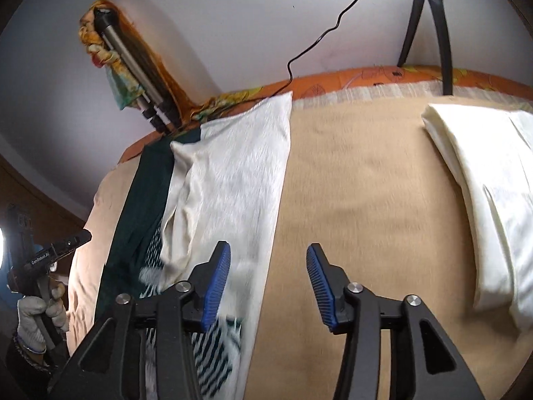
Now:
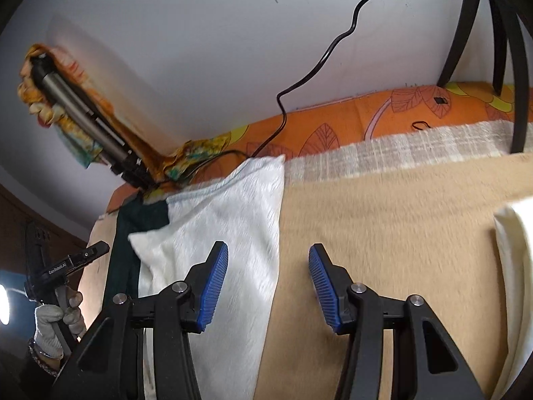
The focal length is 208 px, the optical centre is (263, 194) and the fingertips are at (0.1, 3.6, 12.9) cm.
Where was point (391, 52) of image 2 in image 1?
[363, 43]
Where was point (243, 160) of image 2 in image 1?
[260, 100]
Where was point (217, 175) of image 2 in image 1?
[239, 113]
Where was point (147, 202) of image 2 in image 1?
[174, 138]
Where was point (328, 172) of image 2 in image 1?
[318, 104]
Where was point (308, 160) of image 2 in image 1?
[306, 99]
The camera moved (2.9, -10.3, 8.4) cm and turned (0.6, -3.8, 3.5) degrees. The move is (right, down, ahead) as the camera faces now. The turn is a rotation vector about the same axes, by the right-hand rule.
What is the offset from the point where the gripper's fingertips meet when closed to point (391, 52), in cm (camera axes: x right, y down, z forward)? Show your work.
Same point in image 1: (363, 43)
Lens distortion: significant, but it mostly cancels in the depth
Without the rotation = (363, 43) rotated by (-0.6, 3.8, -3.5) degrees = (370, 35)
Shift in x = 370 − 391 = -21 px
Pixels from centre = 370 − 263 = 107 px
Depth = (focal length × move right − pixels from centre × move ahead) ÷ shift = (208 × 2.9 − 107 × 8.4) ÷ (-21) = (603.2 − 898.8) ÷ (-21) = -295.6 ÷ (-21) = 14.1 cm
Right of the camera ≈ 12.7 cm
Down from the camera ≈ -14.2 cm
From the fingertips = (right, down, depth) − fingertips = (12.7, -14.2, 14.1) − (0.1, 3.6, 12.9) = (12.6, -17.8, 1.2) cm
Between the fingers? no
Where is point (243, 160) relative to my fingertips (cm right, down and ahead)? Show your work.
Same point in image 1: (260, 100)
Lens distortion: too large to triangulate
Estimated depth ≈ 22.6 cm
Right of the camera = (x − centre x) × depth ÷ focal length = (243 − 263) × 22.6 ÷ 208 = -2.2 cm
Down from the camera = (y − centre y) × depth ÷ focal length = (160 − 194) × 22.6 ÷ 208 = -3.7 cm
From the fingertips = (right, down, depth) − fingertips = (-2.2, -3.7, 22.6) − (0.1, 3.6, 12.9) = (-2.3, -7.3, 9.7) cm
Between the fingers? no
